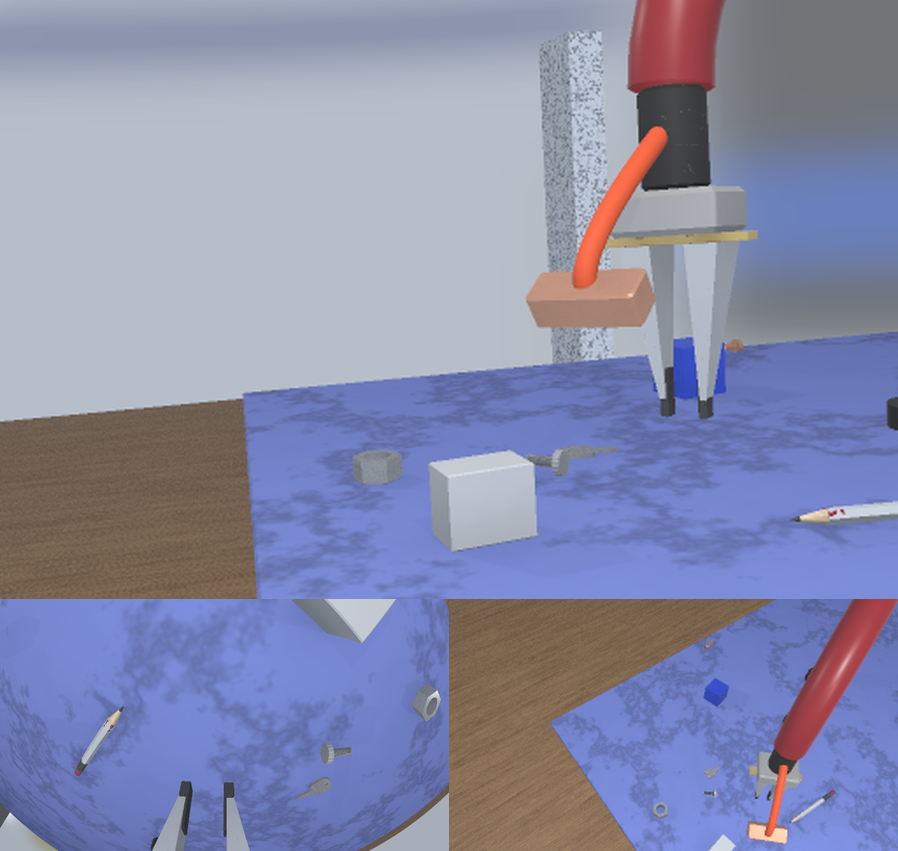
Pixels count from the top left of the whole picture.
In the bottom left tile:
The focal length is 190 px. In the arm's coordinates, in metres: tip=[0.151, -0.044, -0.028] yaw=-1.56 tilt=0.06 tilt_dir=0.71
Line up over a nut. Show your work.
Nut: pixel (424, 700)
Going straight down, the gripper lands at: (215, 737)
Error right in the image ≈ 0.208 m
Error up in the image ≈ 0.056 m
Image right, in the arm's axes = (cos(yaw), sin(yaw)) = (cos(-1.56), sin(-1.56)) = (0.011, -1.000)
Image up, in the arm's axes = (-sin(yaw), cos(yaw)) = (1.000, 0.011)
Move = error right × image right + error up × image up = 0.208 × (0.011, -1.000) + 0.056 × (1.000, 0.011) = (0.058, -0.207) m
Target = tip + move = (0.151, -0.044) + (0.058, -0.207) = (0.209, -0.251) m
Length of the move = √(0.058² + (-0.207)²) = 0.215 m
Lined up before the move (within 0.02 m)? 0.215 ≥ 0.02, so no
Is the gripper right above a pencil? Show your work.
Pencil: pixel (97, 741)
Going straight down, the gripper lands at: (215, 737)
Error right in the image ≈ -0.117 m
Error up in the image ≈ -0.004 m
Image right, in the arm's axes = (cos(yaw), sin(yaw)) = (cos(-1.56), sin(-1.56)) = (0.011, -1.000)
Image up, in the arm's axes = (-sin(yaw), cos(yaw)) = (1.000, 0.011)
Move = error right × image right + error up × image up = -0.117 × (0.011, -1.000) + (-0.004) × (1.000, 0.011) = (-0.005, 0.117) m
Target = tip + move = (0.151, -0.044) + (-0.005, 0.117) = (0.146, 0.073) m
Length of the move = √((-0.005)² + 0.117²) = 0.117 m
Lined up (within 0.02 m)? 0.117 ≥ 0.02, so no
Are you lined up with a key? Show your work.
Key: pixel (317, 787)
Going straight down, the gripper lands at: (215, 737)
Error right in the image ≈ 0.113 m
Error up in the image ≈ -0.064 m
Image right, in the arm's axes = (cos(yaw), sin(yaw)) = (cos(-1.56), sin(-1.56)) = (0.011, -1.000)
Image up, in the arm's axes = (-sin(yaw), cos(yaw)) = (1.000, 0.011)
Move = error right × image right + error up × image up = 0.113 × (0.011, -1.000) + (-0.064) × (1.000, 0.011) = (-0.063, -0.114) m
Target = tip + move = (0.151, -0.044) + (-0.063, -0.114) = (0.088, -0.158) m
Length of the move = √((-0.063)² + (-0.114)²) = 0.130 m
Lined up (within 0.02 m)? 0.130 ≥ 0.02, so no
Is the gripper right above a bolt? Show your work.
Bolt: pixel (330, 753)
Going straight down, the gripper lands at: (215, 737)
Error right in the image ≈ 0.101 m
Error up in the image ≈ -0.003 m
Image right, in the arm's axes = (cos(yaw), sin(yaw)) = (cos(-1.56), sin(-1.56)) = (0.011, -1.000)
Image up, in the arm's axes = (-sin(yaw), cos(yaw)) = (1.000, 0.011)
Move = error right × image right + error up × image up = 0.101 × (0.011, -1.000) + (-0.003) × (1.000, 0.011) = (-0.002, -0.101) m
Target = tip + move = (0.151, -0.044) + (-0.002, -0.101) = (0.149, -0.145) m
Length of the move = √((-0.002)² + (-0.101)²) = 0.101 m
Lined up (within 0.02 m)? 0.101 ≥ 0.02, so no
